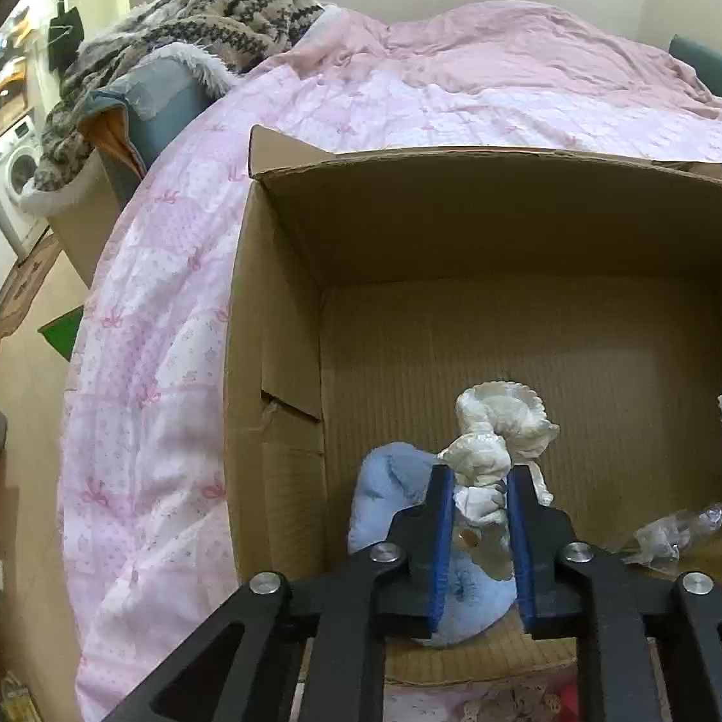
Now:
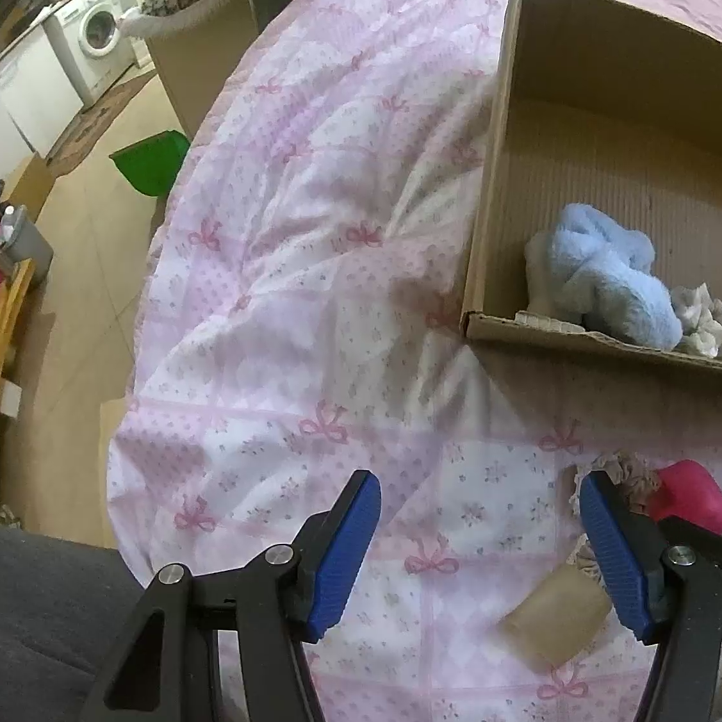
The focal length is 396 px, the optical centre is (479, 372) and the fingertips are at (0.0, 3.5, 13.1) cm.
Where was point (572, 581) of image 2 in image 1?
out of view
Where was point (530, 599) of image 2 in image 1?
out of view
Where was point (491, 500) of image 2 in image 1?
out of view
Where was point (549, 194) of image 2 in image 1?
[384, 410]
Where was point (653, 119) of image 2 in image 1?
[496, 264]
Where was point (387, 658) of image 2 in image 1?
out of view
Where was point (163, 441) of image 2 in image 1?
[113, 694]
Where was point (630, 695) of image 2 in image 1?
out of view
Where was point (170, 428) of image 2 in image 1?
[114, 685]
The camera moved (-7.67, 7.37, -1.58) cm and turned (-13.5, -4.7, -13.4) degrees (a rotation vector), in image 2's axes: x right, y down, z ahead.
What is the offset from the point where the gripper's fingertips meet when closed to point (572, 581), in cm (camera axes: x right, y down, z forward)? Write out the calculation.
Match in image 1: out of view, so can't triangulate
Depth by eye ≈ 16.9 cm
Right of the camera ≈ 4.5 cm
Down from the camera ≈ 10.1 cm
Offset = (right, down, depth) - fingertips = (4.5, 10.1, 16.9) - (0.0, 3.5, 13.1) = (4.5, 6.6, 3.8) cm
Between the fingers? no
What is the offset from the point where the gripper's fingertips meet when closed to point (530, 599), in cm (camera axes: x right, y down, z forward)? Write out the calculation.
Match in image 1: out of view, so can't triangulate
Depth by eye ≈ 16.3 cm
Right of the camera ≈ 2.4 cm
Down from the camera ≈ 10.7 cm
Offset = (right, down, depth) - fingertips = (2.4, 10.7, 16.3) - (0.0, 3.5, 13.1) = (2.4, 7.2, 3.2) cm
Between the fingers? no
